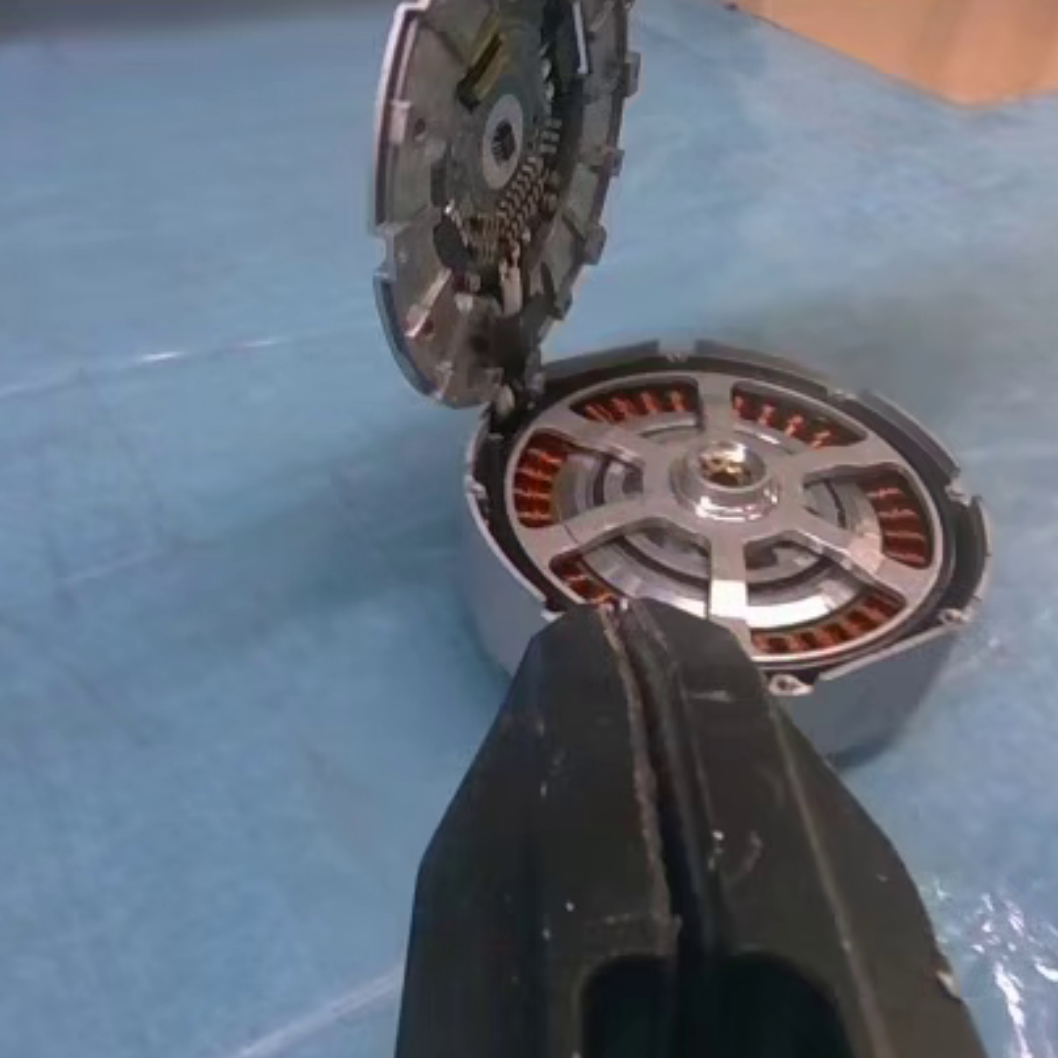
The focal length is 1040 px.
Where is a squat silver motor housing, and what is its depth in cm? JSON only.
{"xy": [712, 481], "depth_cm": 18.9}
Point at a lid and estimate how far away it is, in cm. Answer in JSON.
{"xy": [507, 69], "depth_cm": 16.7}
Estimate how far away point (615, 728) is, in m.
0.07
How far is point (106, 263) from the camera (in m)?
0.30
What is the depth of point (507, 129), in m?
0.18
